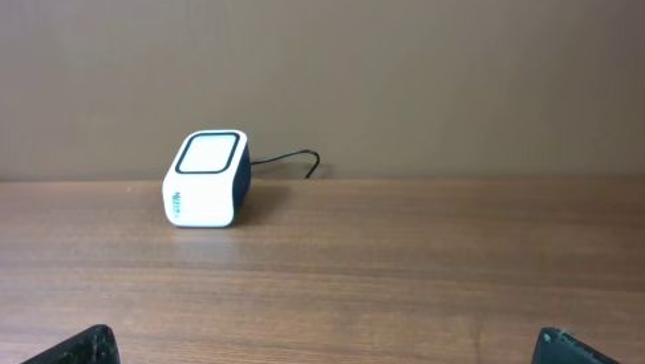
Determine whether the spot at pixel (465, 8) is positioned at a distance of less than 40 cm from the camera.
No.
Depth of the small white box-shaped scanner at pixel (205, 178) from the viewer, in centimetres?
51.6 cm.
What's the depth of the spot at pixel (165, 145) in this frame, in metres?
0.671 m.
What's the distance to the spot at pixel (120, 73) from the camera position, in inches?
24.9 in.
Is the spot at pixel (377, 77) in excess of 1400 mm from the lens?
No.
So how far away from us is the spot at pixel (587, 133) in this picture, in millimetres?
569 mm.
